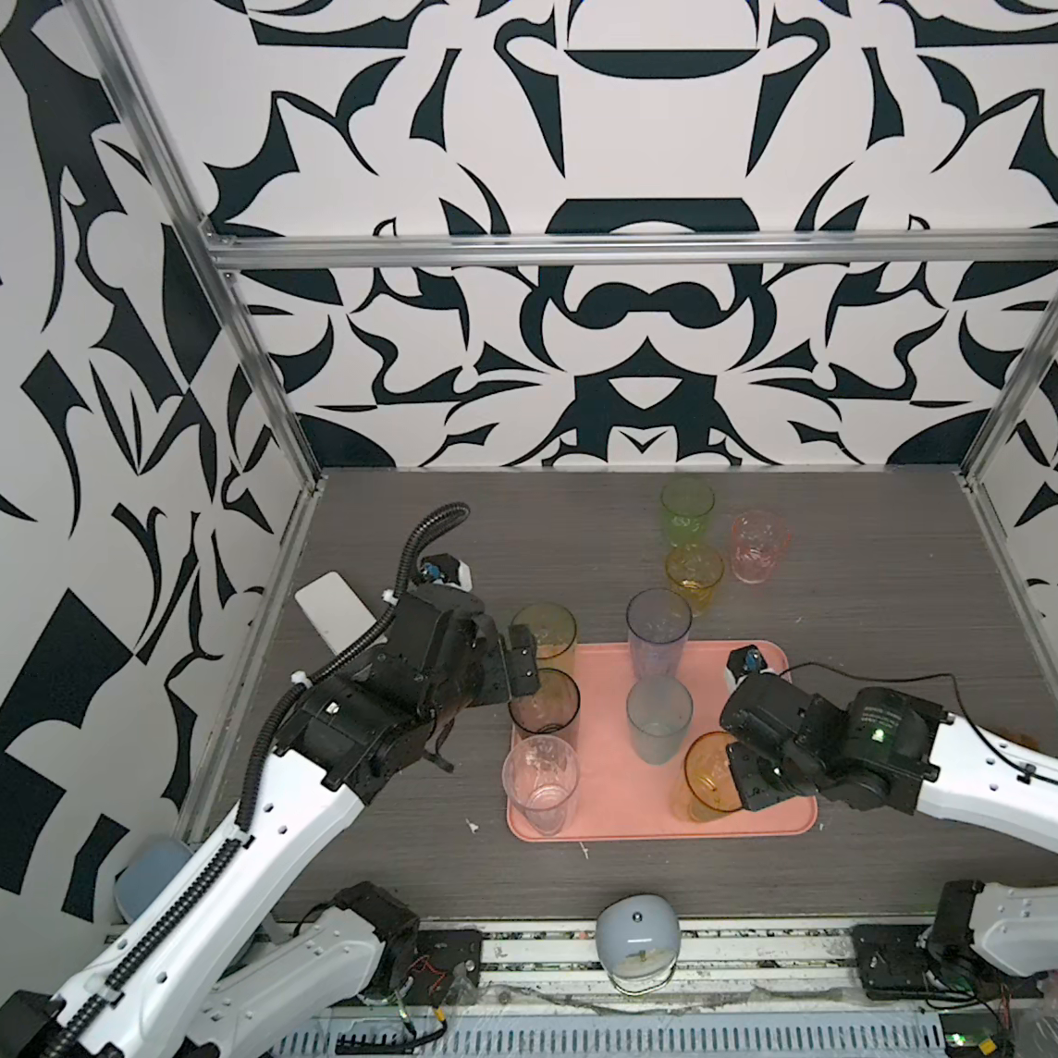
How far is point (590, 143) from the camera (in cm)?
87.2
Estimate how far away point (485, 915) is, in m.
0.790
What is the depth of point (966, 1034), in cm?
73.2
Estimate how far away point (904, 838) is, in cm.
83.4
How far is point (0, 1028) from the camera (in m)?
0.380
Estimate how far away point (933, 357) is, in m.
1.119
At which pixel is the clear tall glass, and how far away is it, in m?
(541, 771), 0.828 m
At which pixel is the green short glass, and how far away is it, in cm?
(688, 501), 107.7 cm
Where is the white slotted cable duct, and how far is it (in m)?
(695, 1034), 0.717 m
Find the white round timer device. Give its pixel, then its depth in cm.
(639, 935), 69.8 cm
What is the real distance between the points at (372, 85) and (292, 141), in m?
0.129
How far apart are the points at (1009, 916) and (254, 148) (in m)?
1.168
